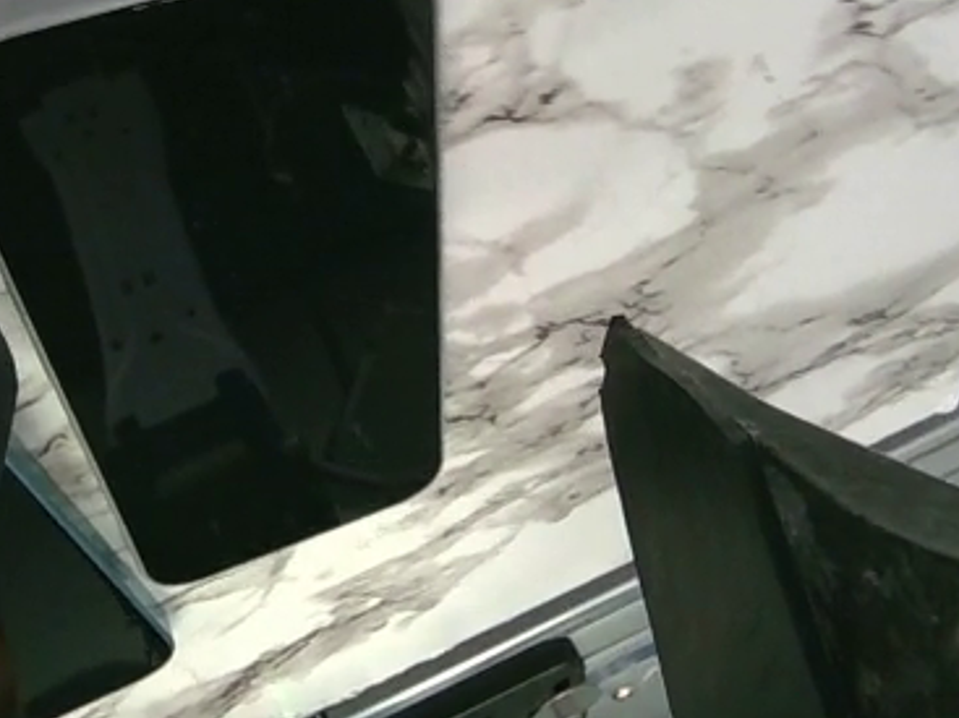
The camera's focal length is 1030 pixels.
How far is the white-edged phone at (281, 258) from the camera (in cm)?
17.6
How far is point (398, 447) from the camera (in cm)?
22.7
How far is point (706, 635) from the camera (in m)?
0.105
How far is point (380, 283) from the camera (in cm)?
19.0
